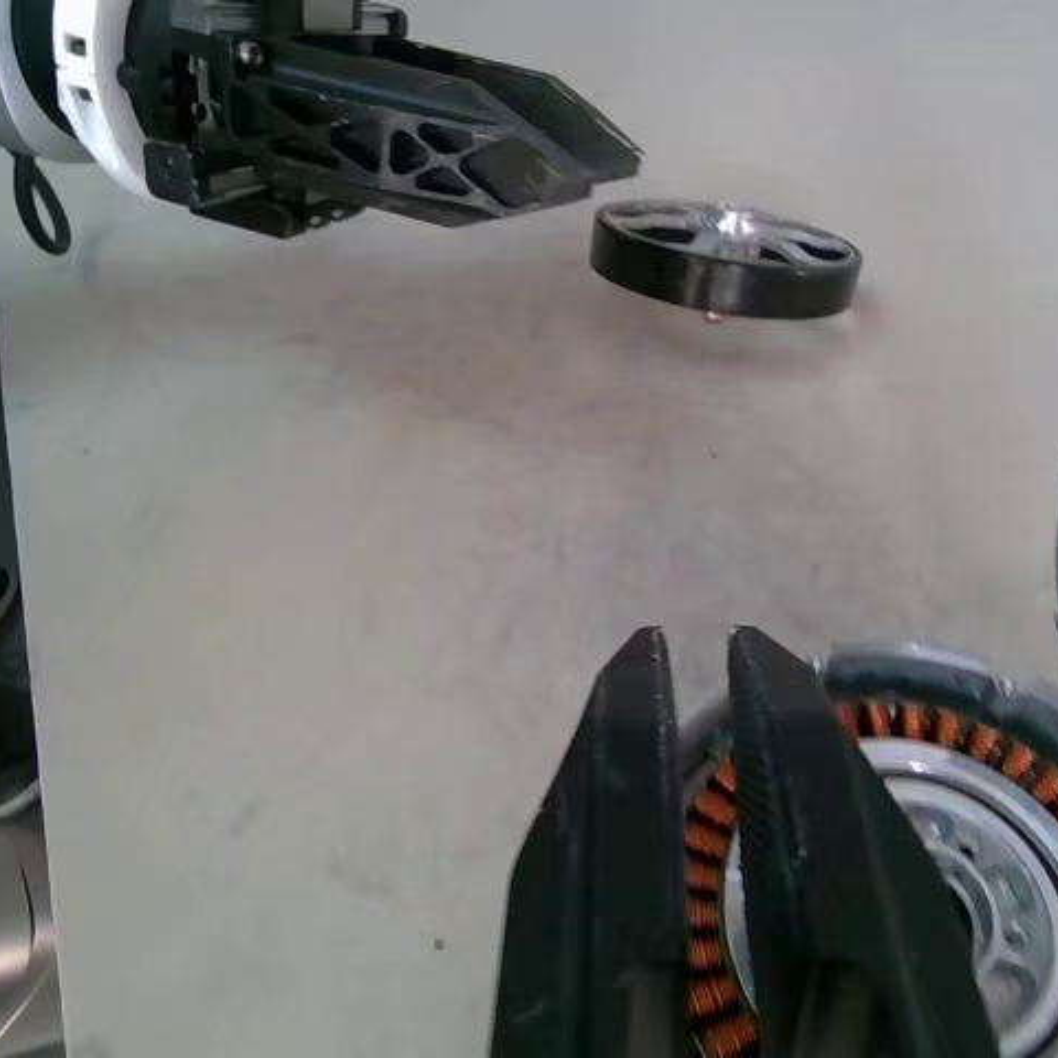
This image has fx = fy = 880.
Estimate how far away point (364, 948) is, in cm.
14.2
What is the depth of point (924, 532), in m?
0.203
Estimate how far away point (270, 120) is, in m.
0.179
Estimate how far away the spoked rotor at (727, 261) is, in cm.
24.7
